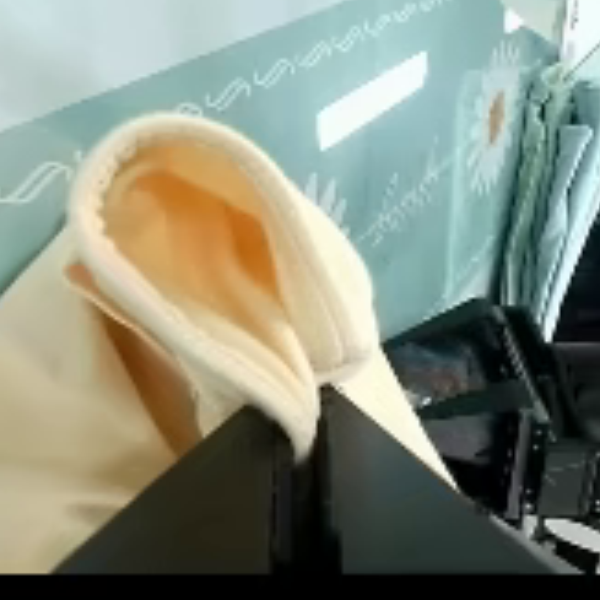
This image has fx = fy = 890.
farther from viewpoint the spot at pixel (392, 255) vs the spot at pixel (34, 101):
the spot at pixel (392, 255)
estimated depth of the spot at pixel (487, 274):
78 cm
farthest of the spot at pixel (535, 134) and the spot at pixel (20, 325):
the spot at pixel (535, 134)
range the spot at pixel (34, 101) to the spot at pixel (392, 255):
33 cm
